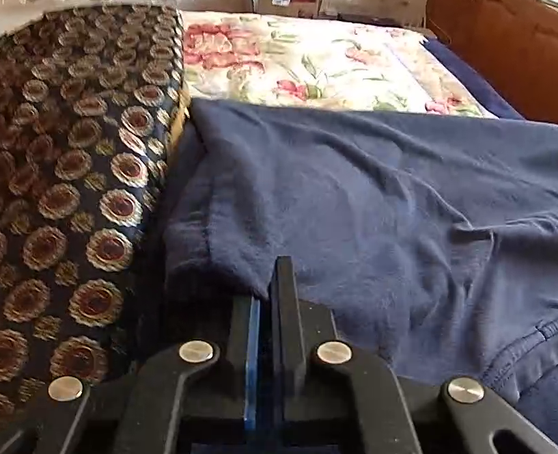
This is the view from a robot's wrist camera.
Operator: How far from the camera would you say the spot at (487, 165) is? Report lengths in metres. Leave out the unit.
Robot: 0.285
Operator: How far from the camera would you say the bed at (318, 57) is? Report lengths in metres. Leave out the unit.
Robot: 1.053
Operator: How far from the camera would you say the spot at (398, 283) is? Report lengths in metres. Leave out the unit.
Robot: 0.193
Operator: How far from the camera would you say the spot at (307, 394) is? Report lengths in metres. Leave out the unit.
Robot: 0.075
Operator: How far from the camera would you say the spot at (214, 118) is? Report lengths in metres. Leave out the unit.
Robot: 0.239
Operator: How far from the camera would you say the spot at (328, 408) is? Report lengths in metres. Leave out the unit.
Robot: 0.072
